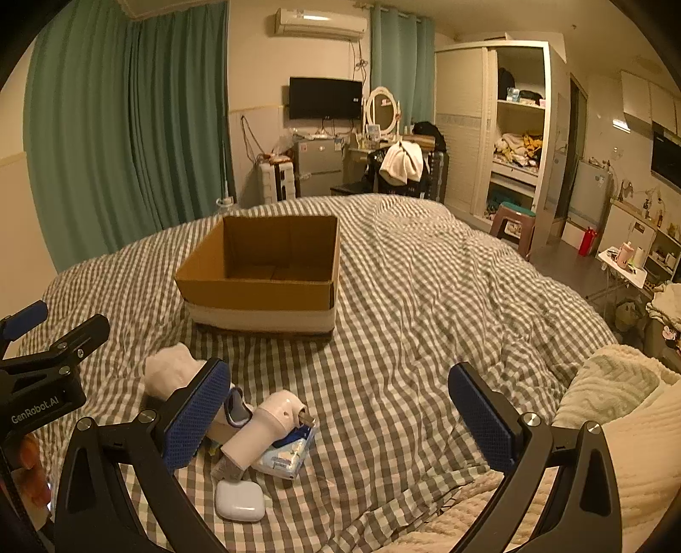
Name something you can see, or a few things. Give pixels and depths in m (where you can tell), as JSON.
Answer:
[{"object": "tissue pack", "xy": [285, 457], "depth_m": 0.217}, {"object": "white bottle", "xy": [266, 430], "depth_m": 0.222}, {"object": "cream blanket", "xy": [617, 404]}, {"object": "grey-and-white checked bed cover", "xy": [426, 298], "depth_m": 0.470}, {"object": "white earbud case", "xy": [239, 500], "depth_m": 0.177}]

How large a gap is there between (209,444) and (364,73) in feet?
9.859

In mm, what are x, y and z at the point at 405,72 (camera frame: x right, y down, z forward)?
(713, -2360, 2124)

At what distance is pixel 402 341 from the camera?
15.14 inches

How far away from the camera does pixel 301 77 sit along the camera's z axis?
182.3cm

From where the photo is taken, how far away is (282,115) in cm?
202.0

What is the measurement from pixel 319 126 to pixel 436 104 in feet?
4.856

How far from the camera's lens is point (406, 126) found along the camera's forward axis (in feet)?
8.142

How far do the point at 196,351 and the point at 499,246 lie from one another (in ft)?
2.480

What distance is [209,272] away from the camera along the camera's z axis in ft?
1.301

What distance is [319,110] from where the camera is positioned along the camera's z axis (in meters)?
2.084

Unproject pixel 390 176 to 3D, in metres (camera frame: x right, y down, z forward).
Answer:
(0.300, -0.666, 1.485)

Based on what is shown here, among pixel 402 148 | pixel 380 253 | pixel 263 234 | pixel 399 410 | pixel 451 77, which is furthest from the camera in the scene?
pixel 451 77

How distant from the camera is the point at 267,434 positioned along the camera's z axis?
221mm

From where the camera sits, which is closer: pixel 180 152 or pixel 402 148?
pixel 402 148

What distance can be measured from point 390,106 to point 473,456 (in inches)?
117.73

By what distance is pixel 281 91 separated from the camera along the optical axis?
189.2cm

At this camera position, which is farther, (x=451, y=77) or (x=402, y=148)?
(x=451, y=77)
